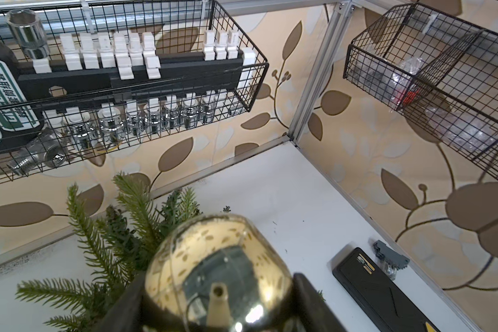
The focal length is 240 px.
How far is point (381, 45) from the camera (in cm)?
49.8
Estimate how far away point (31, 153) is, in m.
0.235
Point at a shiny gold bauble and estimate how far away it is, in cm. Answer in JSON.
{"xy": [217, 315], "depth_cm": 6.7}
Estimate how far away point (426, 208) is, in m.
0.553
